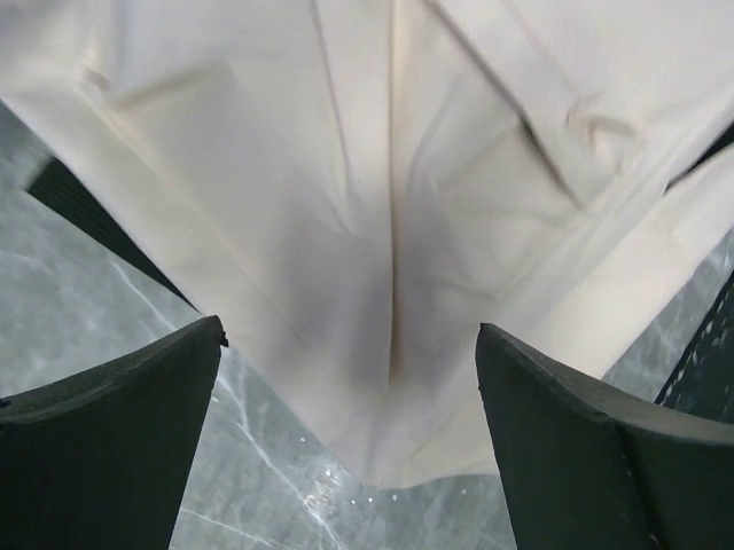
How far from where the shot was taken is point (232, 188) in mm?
238

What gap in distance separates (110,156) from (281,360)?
142 mm

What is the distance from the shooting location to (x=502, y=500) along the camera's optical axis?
0.942 ft

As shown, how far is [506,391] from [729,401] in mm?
287

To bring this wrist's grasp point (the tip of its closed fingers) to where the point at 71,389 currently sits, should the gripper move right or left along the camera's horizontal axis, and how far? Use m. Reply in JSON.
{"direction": "left", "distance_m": 0.051}

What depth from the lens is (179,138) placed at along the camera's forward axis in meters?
0.236

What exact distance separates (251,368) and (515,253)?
0.542ft

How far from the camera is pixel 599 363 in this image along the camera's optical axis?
243 mm

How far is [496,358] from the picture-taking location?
0.412ft

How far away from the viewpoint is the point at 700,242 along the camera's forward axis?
0.811 ft

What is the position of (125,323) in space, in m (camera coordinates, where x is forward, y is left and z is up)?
(0.260, 0.140, -0.027)

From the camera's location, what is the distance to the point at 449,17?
0.224 metres

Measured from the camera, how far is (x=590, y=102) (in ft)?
0.760

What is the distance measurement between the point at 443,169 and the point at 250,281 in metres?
0.119

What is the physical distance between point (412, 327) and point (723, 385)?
0.758ft

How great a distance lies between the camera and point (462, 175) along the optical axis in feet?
0.763

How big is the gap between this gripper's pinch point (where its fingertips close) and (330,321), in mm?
93

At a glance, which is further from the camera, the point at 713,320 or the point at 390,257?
the point at 713,320

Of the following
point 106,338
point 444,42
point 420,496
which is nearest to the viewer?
point 444,42

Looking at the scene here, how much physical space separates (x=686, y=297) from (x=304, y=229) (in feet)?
0.851

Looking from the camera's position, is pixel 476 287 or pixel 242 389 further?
pixel 242 389

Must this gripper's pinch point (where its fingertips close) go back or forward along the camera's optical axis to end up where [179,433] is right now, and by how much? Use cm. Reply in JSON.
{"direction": "back", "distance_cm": 3.3}

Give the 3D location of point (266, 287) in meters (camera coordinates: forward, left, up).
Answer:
(0.245, 0.054, -0.005)

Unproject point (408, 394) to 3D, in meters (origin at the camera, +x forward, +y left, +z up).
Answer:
(0.238, -0.023, -0.062)

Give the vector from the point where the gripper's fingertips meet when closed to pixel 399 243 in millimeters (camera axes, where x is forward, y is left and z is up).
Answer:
(86, -24, 36)

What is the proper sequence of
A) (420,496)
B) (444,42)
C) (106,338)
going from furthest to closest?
(420,496) → (106,338) → (444,42)

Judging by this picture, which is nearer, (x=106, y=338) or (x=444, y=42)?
(x=444, y=42)
